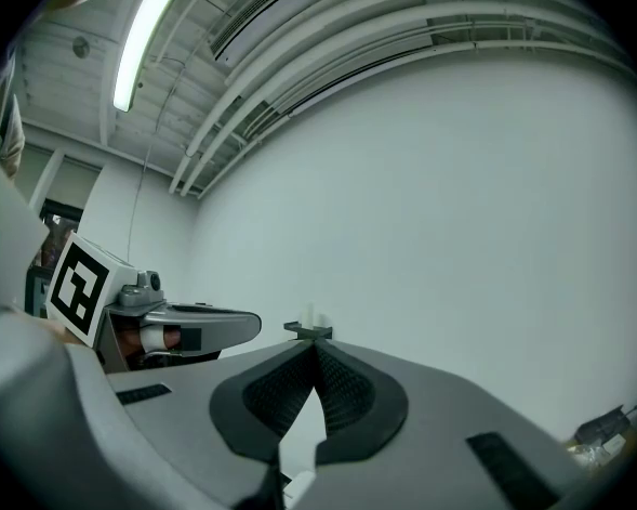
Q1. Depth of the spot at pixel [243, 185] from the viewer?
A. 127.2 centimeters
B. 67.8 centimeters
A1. A.

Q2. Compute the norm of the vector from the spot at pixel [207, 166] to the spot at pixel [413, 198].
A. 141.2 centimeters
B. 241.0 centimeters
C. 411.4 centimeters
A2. B.

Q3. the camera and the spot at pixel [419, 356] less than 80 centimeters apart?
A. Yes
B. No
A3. A.

